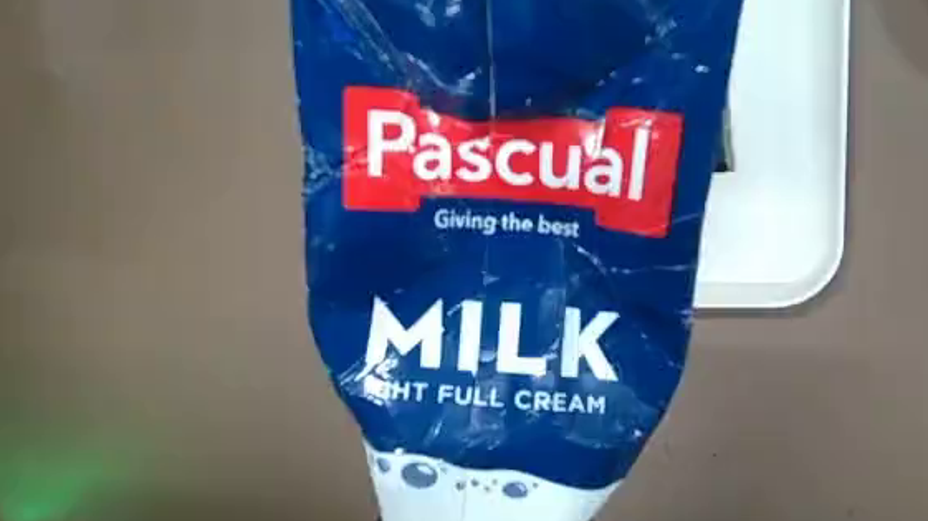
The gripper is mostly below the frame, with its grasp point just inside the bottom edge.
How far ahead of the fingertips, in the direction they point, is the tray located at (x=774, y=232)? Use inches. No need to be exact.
8 inches

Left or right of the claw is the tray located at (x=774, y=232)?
right

